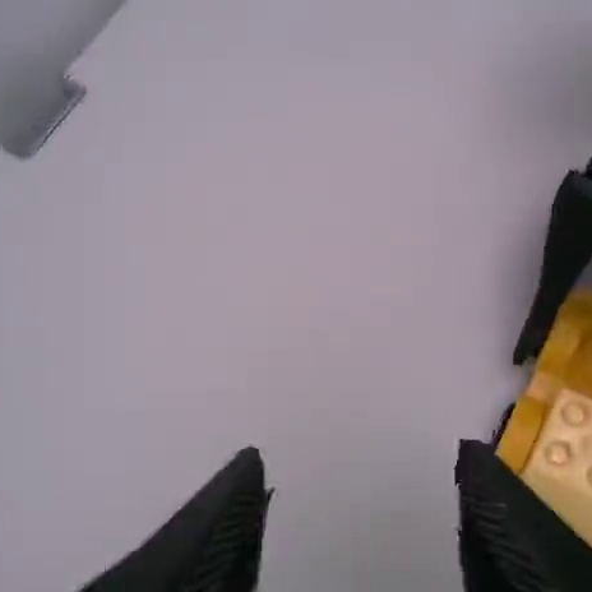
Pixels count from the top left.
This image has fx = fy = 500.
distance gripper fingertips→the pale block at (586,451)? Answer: approximately 12.0 cm
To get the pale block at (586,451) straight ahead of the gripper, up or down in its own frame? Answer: down
